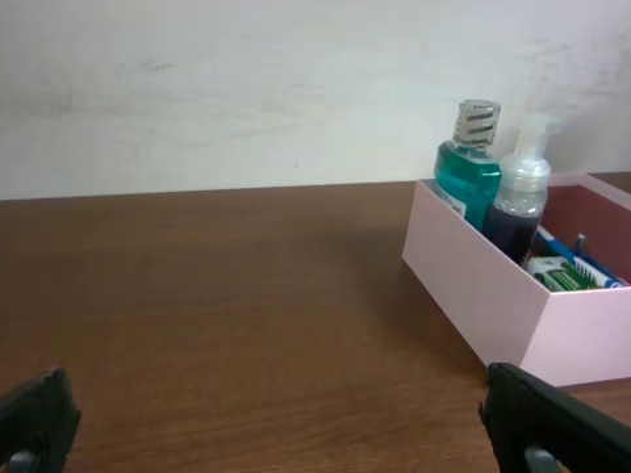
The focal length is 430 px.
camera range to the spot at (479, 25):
23.6in.
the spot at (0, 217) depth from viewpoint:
19.9in.
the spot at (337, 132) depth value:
24.4in.
